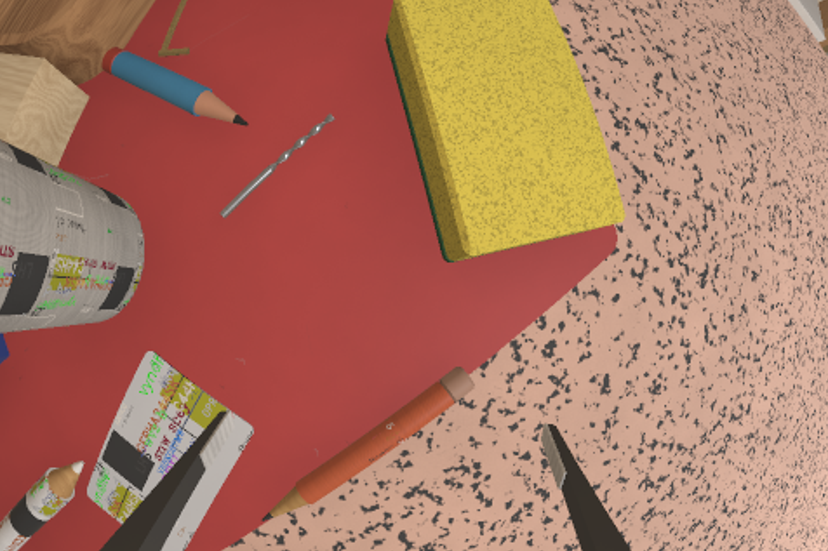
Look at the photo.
- end effector tip to the can distance (mm): 104
- left/right shift for the marker at pixel column 167, row 86 (mm): left by 91
- the spot at column 588, row 167 left/right from fingers (mm): right by 71
